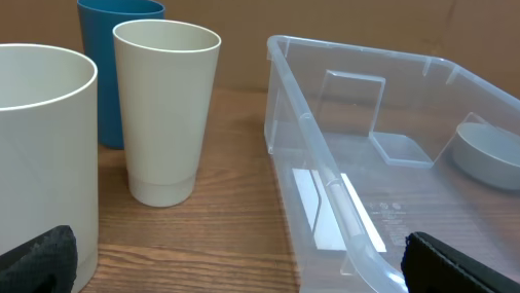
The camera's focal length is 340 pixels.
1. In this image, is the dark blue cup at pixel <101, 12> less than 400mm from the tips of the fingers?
yep
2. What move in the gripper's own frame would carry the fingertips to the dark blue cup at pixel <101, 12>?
left by 133mm, then up by 30mm, then forward by 256mm
